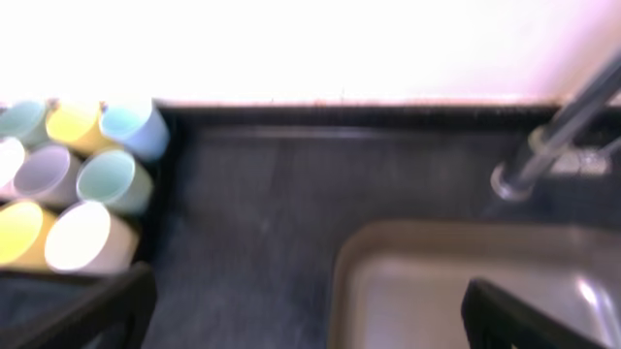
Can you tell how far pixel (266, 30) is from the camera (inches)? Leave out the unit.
14.1
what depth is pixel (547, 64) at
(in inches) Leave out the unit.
14.3
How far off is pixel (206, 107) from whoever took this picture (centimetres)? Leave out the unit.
47.2
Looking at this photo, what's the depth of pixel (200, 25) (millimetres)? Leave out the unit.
360
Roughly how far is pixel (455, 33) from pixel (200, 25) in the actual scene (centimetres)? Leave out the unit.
28.3
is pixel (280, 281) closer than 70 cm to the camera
Yes.
